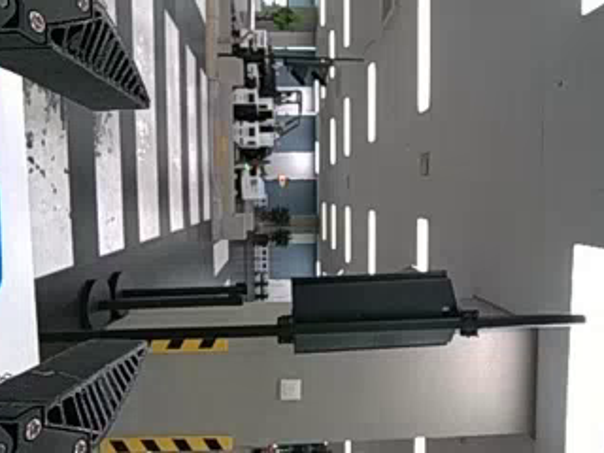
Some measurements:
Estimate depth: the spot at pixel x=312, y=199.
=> Approximately 12.16 m
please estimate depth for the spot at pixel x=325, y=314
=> Approximately 1.72 m
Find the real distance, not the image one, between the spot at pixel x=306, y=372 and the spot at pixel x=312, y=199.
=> Approximately 9.83 m
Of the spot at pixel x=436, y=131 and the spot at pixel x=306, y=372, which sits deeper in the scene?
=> The spot at pixel x=436, y=131
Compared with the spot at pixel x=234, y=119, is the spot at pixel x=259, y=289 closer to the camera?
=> No
